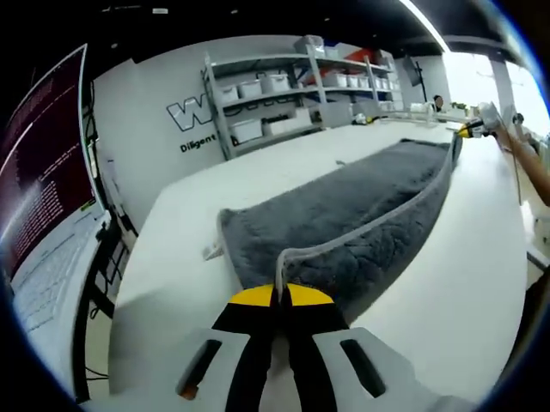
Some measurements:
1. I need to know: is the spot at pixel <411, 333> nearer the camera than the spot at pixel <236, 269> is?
yes
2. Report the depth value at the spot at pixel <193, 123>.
2.19 metres
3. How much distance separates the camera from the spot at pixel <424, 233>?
0.17 metres
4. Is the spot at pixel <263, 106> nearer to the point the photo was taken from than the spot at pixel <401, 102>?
yes
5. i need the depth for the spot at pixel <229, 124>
2.43 metres
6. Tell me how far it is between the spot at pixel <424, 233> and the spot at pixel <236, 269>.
0.24 metres
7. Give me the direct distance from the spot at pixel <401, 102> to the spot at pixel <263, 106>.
4.06 metres
